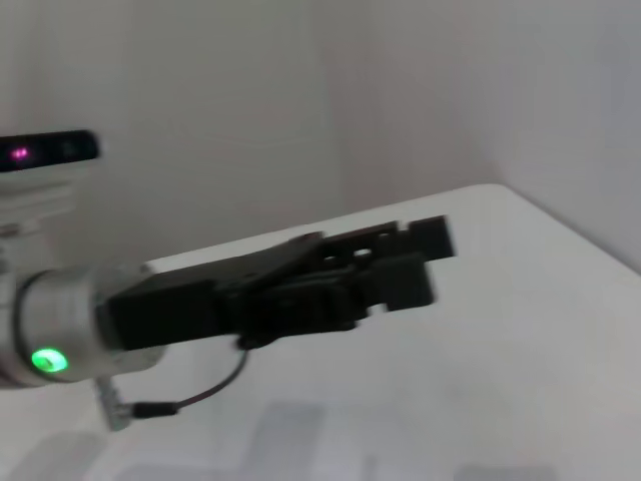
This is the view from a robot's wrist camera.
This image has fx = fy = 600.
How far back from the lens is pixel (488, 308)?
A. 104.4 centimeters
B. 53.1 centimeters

B

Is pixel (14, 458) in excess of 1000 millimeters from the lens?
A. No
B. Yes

A

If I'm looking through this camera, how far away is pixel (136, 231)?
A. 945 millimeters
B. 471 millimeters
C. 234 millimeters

A

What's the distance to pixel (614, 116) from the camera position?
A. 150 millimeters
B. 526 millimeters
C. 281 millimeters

B

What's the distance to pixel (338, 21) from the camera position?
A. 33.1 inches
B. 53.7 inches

A

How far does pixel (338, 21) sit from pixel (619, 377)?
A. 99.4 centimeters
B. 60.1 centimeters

B

